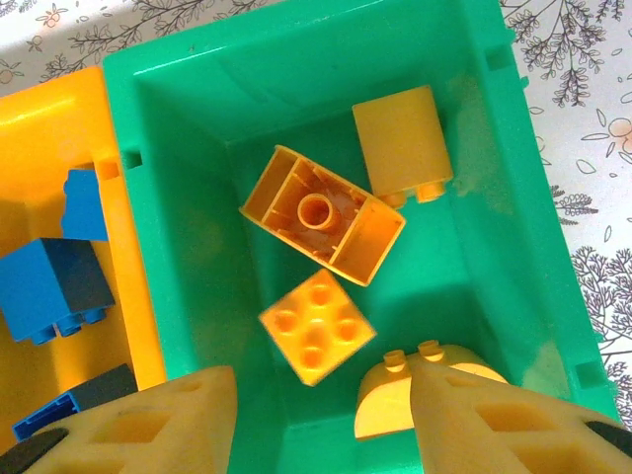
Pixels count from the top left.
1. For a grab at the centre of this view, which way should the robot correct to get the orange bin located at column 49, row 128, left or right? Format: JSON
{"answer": "left"}
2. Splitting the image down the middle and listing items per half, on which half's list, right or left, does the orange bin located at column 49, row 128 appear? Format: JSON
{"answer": "left"}
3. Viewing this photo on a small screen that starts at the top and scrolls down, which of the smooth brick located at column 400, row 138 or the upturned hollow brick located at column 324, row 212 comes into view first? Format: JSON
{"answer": "the smooth brick"}
